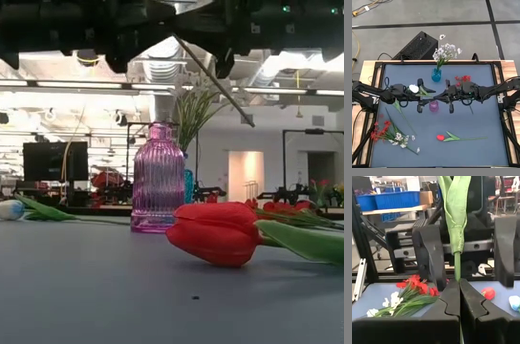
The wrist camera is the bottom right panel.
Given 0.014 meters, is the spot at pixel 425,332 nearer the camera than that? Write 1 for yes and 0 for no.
0
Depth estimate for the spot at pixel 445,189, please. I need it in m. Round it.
Roughly 0.12 meters from the viewpoint.
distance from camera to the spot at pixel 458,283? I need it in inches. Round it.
Maybe 4 inches.
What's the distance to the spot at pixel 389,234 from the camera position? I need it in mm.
The depth is 166 millimeters.
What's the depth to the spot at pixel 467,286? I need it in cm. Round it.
Depth: 9 centimeters.
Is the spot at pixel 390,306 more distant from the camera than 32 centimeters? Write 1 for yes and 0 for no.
1
